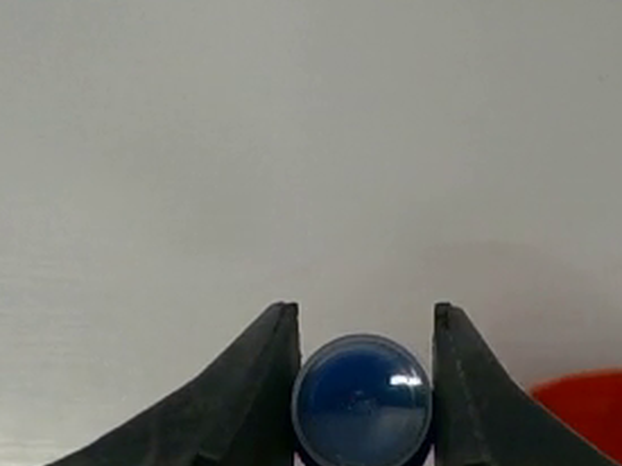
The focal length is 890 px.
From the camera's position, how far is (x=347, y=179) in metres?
0.39

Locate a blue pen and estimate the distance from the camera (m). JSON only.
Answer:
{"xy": [363, 410], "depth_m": 0.121}

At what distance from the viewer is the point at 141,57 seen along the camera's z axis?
1.284 feet

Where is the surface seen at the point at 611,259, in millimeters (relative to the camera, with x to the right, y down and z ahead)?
(134, 12, 386)

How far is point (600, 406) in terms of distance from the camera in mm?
283

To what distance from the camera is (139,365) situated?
363mm

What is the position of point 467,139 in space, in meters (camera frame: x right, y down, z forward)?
(0.070, -0.042, 0.394)

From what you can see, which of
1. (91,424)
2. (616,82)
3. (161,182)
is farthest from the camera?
(616,82)

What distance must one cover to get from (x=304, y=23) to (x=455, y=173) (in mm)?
96

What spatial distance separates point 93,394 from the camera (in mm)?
359

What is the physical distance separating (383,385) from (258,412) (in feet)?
0.08

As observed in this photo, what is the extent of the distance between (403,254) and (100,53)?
0.16m

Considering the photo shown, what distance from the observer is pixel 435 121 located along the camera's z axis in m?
0.40

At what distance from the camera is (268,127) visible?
15.29 inches

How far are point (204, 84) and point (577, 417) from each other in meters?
0.21

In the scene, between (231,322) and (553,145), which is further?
(553,145)

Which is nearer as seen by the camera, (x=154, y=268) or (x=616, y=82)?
(x=154, y=268)

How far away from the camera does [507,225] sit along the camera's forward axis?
386 mm
